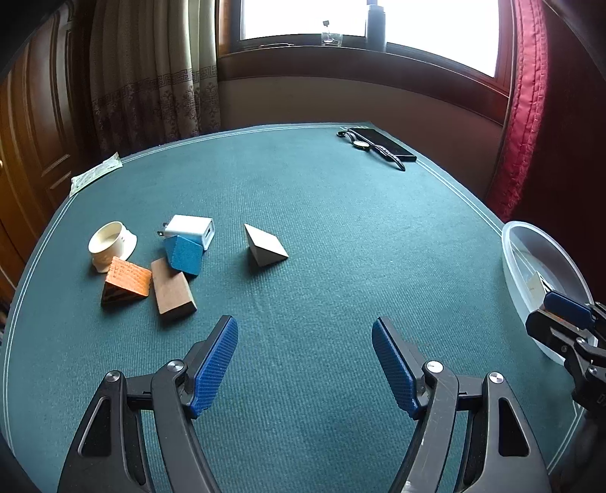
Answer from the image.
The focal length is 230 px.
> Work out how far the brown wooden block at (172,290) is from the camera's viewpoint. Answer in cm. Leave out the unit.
15.9
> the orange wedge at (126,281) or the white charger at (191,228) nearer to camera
orange wedge
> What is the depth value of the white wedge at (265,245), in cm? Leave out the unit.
18.8
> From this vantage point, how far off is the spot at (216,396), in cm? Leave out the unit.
12.2
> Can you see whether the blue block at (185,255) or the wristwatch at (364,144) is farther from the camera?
wristwatch
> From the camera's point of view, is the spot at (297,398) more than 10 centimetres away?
yes
